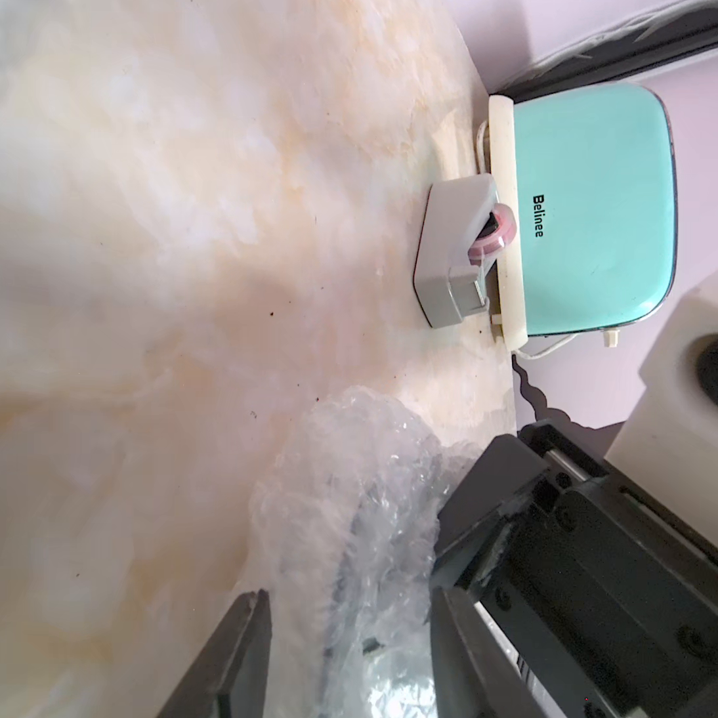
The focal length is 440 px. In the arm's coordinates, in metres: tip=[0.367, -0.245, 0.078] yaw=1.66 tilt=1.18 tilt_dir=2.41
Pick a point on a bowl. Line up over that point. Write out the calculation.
Bowl: pixel (343, 551)
Spot straight below the gripper: (151, 587)
Offset right in the picture ~ 0.014 m
Offset up in the picture ~ 0.012 m
Picture right, in the arm's axes = (cos(yaw), sin(yaw)) = (cos(1.66), sin(1.66)) = (-0.089, 0.996)
Picture up, in the arm's axes = (-sin(yaw), cos(yaw)) = (-0.996, -0.089)
Move = offset right * picture right + offset up * picture up = 0.014 * (-0.089, 0.996) + 0.012 * (-0.996, -0.089) = (-0.013, 0.013) m
Target = tip + move = (0.367, -0.245) + (-0.013, 0.013) = (0.354, -0.232) m
Length of the move = sqrt((-0.013)**2 + 0.013**2) = 0.018 m
Lined up already (within 0.02 m)? 0.018 < 0.02, so yes
